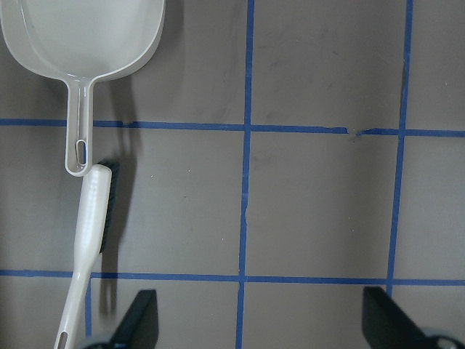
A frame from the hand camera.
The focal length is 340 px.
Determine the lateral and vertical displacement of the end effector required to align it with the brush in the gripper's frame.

Jog 197 millimeters left and 18 millimeters up.

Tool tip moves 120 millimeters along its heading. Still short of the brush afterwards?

yep

